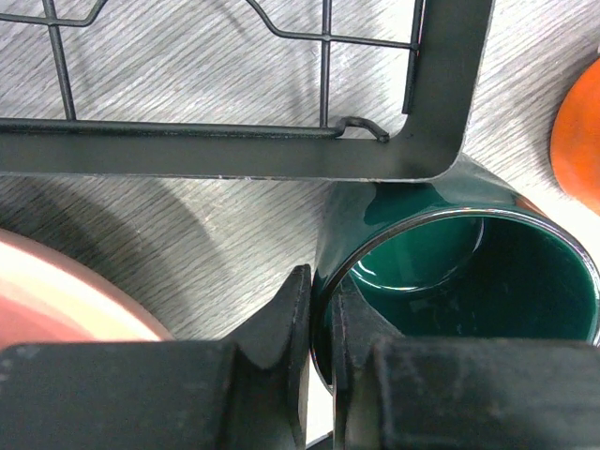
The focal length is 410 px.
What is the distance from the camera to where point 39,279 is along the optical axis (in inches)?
5.51

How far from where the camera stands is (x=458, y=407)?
1.18 inches

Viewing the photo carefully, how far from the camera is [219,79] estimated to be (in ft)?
0.548

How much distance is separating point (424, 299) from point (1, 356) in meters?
0.177

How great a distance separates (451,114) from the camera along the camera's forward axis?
0.372 feet

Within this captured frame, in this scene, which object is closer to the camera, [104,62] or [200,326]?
[104,62]

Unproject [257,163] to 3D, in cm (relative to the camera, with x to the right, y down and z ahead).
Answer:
(-1.2, -1.7, 11.6)

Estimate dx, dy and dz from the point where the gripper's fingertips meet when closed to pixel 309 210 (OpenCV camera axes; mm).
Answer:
(-2, -26, 45)

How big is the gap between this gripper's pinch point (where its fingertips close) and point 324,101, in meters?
0.069

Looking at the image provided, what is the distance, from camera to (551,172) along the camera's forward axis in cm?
19.5

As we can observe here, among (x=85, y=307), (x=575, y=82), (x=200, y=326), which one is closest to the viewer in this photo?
(x=85, y=307)

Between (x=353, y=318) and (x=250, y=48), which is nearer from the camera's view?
(x=353, y=318)

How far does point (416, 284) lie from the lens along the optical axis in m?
0.193

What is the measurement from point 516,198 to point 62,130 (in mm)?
148

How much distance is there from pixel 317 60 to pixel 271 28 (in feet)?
0.108

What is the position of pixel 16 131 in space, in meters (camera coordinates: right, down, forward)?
(-0.092, -0.030, 0.137)

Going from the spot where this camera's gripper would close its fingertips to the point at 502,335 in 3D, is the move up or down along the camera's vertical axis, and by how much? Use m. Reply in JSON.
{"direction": "down", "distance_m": 0.025}

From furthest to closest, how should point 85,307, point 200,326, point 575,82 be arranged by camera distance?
1. point 200,326
2. point 575,82
3. point 85,307

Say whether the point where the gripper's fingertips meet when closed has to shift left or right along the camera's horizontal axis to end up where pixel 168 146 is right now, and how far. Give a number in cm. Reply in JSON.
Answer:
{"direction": "left", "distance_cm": 4.8}

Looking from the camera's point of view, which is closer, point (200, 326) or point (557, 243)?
point (557, 243)

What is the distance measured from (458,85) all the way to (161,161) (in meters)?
0.085

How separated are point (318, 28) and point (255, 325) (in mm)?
125

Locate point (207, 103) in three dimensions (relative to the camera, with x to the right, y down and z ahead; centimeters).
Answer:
(-3.8, -5.0, 17.1)

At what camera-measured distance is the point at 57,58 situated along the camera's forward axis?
13.8 centimetres

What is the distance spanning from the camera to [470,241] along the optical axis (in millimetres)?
183

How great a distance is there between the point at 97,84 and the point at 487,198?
151 millimetres

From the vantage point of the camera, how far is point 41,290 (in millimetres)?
143
